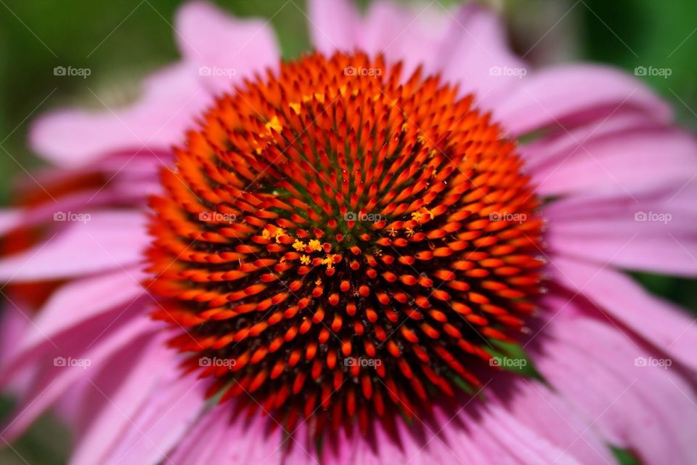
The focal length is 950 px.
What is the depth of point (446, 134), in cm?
8.0
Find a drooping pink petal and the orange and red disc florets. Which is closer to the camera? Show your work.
Drooping pink petal: at (124, 123), depth ≈ 9.8 cm
Orange and red disc florets: at (345, 242), depth ≈ 7.6 cm
Compare the depths: 7.6 < 9.8
Closer to the camera: orange and red disc florets
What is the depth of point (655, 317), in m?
0.082
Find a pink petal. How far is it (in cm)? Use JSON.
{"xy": [573, 98], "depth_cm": 9.1}
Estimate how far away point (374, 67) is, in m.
0.086
